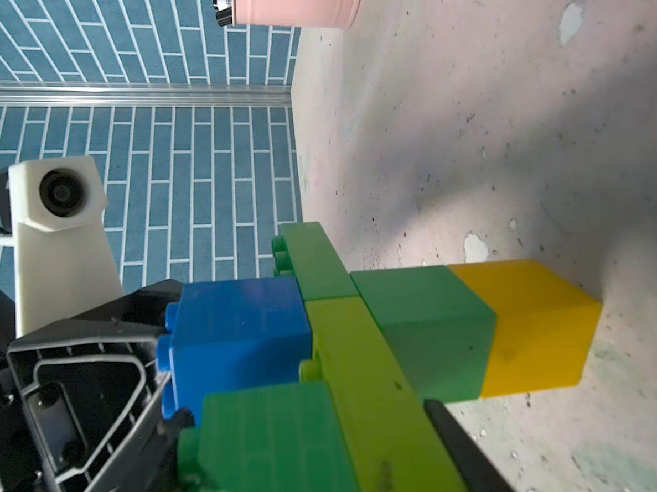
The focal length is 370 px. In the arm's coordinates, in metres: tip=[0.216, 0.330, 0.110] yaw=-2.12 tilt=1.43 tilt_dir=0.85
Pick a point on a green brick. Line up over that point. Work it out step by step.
Green brick: pixel (269, 448)
Going straight down, the gripper lands at: (652, 380)
Error right in the picture ≈ 0.019 m (measured in the arm's xy plane; from this camera angle, the point appears left of the landing spot)
Error up in the picture ≈ 0.014 m (measured in the arm's xy plane; from this camera angle, the point appears below the landing spot)
Picture right, in the arm's axes = (cos(yaw), sin(yaw)) = (cos(-2.12), sin(-2.12)) = (-0.522, -0.853)
Picture up, in the arm's axes = (-sin(yaw), cos(yaw)) = (0.853, -0.522)
Move = error right × picture right + error up × picture up = 0.019 × (-0.522, -0.853) + 0.014 × (0.853, -0.522) = (0.002, -0.024) m
Goal = tip + move = (0.216, 0.330) + (0.002, -0.024) = (0.218, 0.306) m
Length of the move = √(0.002² + (-0.024)²) = 0.024 m
Lined up to begin with (within 0.02 m)? 0.024 ≥ 0.02, so no
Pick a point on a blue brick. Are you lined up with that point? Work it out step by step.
Blue brick: pixel (239, 339)
Going straight down, the gripper lands at: (652, 380)
Error right in the picture ≈ -0.012 m
Error up in the picture ≈ 0.015 m
Picture right, in the arm's axes = (cos(yaw), sin(yaw)) = (cos(-2.12), sin(-2.12)) = (-0.522, -0.853)
Picture up, in the arm's axes = (-sin(yaw), cos(yaw)) = (0.853, -0.522)
Move = error right × picture right + error up × picture up = -0.012 × (-0.522, -0.853) + 0.015 × (0.853, -0.522) = (0.019, 0.002) m
Goal = tip + move = (0.216, 0.330) + (0.019, 0.002) = (0.235, 0.332) m
Length of the move = √(0.019² + 0.002²) = 0.019 m
Lined up (within 0.02 m)? 0.019 < 0.02, so yes
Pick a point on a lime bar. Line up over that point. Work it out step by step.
Lime bar: pixel (366, 380)
Going straight down, the gripper lands at: (652, 380)
Error right in the picture ≈ 0.008 m (measured in the arm's xy plane; from this camera angle, the point appears left of the landing spot)
Error up in the picture ≈ 0.016 m
Picture right, in the arm's axes = (cos(yaw), sin(yaw)) = (cos(-2.12), sin(-2.12)) = (-0.522, -0.853)
Picture up, in the arm's axes = (-sin(yaw), cos(yaw)) = (0.853, -0.522)
Move = error right × picture right + error up × picture up = 0.008 × (-0.522, -0.853) + 0.016 × (0.853, -0.522) = (0.009, -0.015) m
Goal = tip + move = (0.216, 0.330) + (0.009, -0.015) = (0.225, 0.315) m
Length of the move = √(0.009² + (-0.015)²) = 0.017 m
Lined up to begin with (within 0.02 m)? 0.017 < 0.02, so yes
